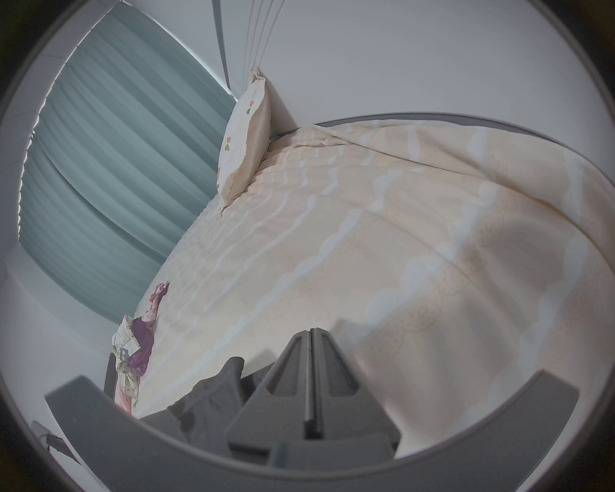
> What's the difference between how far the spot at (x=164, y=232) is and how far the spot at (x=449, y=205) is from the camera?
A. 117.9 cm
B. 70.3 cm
A.
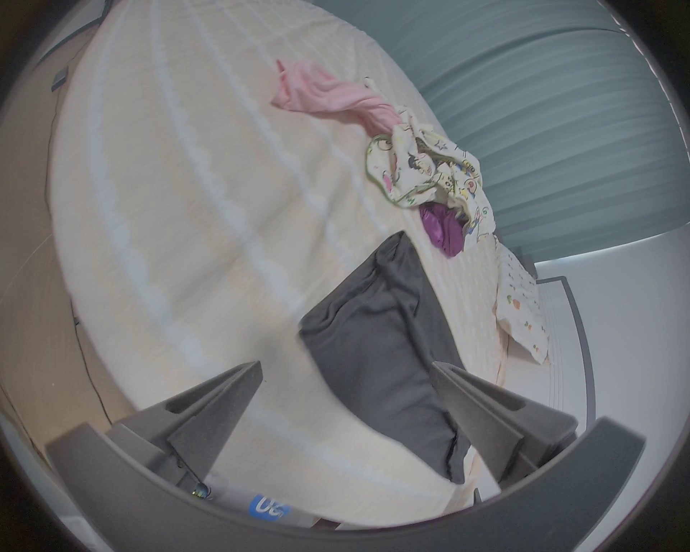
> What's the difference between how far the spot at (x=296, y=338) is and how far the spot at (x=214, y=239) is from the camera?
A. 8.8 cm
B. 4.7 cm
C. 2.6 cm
C.
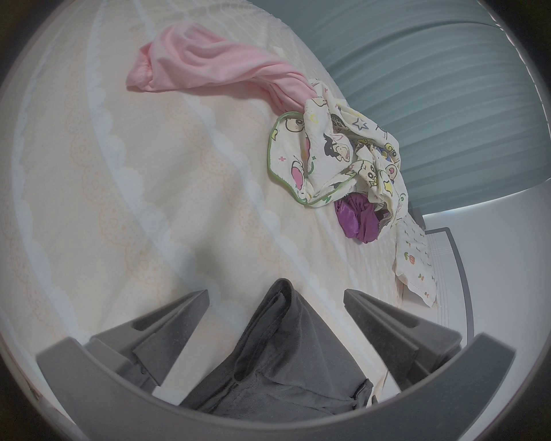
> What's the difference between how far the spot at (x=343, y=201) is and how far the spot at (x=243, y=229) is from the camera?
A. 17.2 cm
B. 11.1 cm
B.
